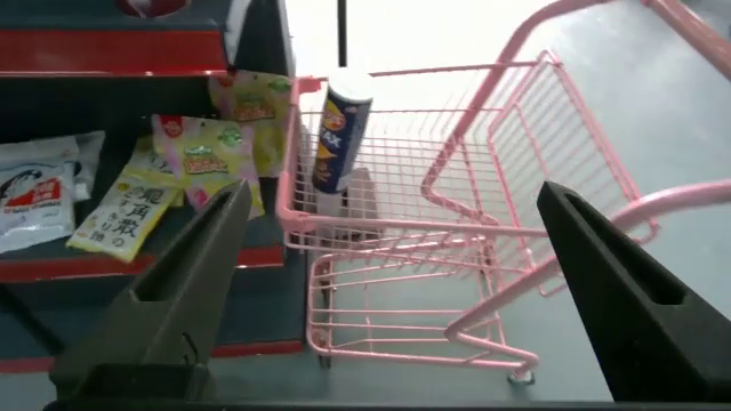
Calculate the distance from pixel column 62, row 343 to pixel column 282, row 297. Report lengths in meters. 0.556 m.
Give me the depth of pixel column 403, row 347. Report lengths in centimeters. 111.5 cm.
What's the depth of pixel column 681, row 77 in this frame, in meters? 2.102 m.
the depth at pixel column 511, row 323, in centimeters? 121.9 cm.
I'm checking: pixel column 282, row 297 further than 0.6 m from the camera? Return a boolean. True
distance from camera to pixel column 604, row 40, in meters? 2.294 m.
